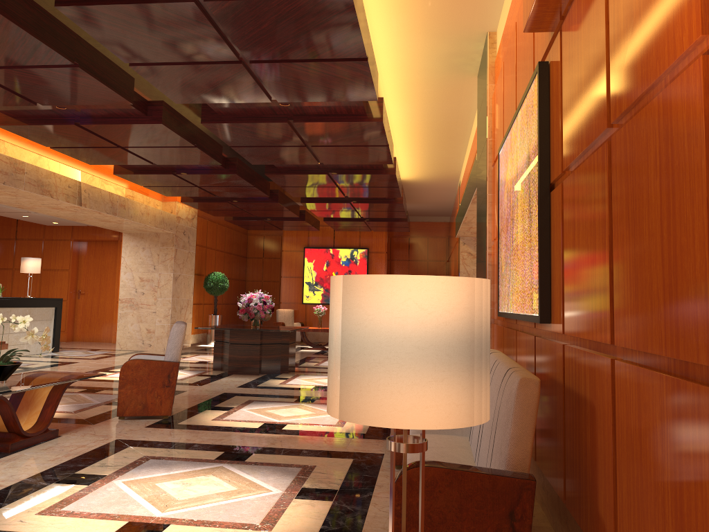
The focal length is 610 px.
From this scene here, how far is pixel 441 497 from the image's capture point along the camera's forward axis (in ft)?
7.79

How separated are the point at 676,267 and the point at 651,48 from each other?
683 millimetres

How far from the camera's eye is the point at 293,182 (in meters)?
10.7

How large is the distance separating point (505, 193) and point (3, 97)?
530 cm

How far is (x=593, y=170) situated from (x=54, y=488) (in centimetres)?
369

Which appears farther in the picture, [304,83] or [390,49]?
[390,49]

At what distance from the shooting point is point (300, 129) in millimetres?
7436

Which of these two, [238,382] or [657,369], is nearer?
[657,369]

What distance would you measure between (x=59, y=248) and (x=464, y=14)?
1357cm

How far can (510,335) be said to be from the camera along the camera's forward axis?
4.87 meters

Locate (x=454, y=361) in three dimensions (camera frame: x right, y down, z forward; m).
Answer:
(0.18, 0.22, 1.13)

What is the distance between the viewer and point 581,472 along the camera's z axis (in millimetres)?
2594

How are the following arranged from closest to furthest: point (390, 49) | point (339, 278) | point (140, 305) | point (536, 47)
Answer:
1. point (339, 278)
2. point (536, 47)
3. point (390, 49)
4. point (140, 305)

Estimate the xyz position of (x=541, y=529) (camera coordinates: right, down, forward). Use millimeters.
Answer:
(1026, 1584, 3375)

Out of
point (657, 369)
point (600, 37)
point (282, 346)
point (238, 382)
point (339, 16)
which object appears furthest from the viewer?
point (282, 346)

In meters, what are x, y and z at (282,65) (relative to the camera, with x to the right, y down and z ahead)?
(-0.64, -1.55, 5.41)

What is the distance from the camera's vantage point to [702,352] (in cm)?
147

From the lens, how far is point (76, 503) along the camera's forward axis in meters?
3.60

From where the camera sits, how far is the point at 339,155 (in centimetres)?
869

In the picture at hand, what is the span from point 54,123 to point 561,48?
6440 mm

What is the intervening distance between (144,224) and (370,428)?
338 inches

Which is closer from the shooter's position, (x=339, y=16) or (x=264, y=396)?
(x=339, y=16)

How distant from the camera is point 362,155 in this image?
28.4ft
